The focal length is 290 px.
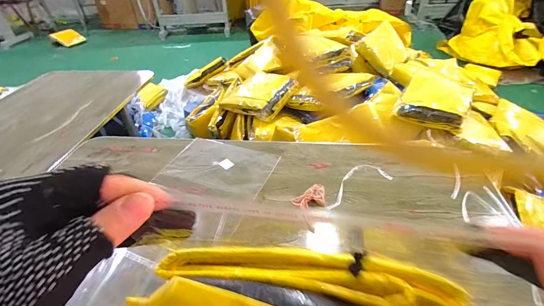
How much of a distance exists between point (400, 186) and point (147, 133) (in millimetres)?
1386

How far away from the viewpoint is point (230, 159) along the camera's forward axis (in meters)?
0.839

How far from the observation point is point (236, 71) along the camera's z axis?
1765mm

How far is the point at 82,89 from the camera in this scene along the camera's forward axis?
1.262 meters

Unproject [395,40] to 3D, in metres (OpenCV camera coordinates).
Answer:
(0.663, -0.608, 1.555)

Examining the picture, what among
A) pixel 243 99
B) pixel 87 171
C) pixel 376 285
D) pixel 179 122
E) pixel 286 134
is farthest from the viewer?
pixel 179 122

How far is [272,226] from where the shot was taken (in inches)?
26.21

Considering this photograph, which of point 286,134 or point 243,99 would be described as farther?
point 243,99

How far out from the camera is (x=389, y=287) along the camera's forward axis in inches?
7.46

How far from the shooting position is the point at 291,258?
220 mm

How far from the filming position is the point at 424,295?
196mm

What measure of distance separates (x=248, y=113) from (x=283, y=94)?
0.600ft

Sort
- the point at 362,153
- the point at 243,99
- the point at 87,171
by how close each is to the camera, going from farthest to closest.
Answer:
the point at 243,99 > the point at 362,153 > the point at 87,171

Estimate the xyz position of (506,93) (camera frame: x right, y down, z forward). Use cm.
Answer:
(180.6, -45.7, 222.2)

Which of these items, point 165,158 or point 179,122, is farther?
point 179,122

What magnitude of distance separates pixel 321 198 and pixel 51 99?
120.9cm

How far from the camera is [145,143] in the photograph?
942mm

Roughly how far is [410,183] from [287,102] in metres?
0.680

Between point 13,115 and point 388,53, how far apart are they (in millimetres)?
1711

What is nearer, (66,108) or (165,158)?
(165,158)

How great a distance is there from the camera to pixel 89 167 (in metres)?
0.165

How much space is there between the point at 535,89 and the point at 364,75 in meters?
1.749

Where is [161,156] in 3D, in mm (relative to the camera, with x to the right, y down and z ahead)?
(-339, 12, 886)
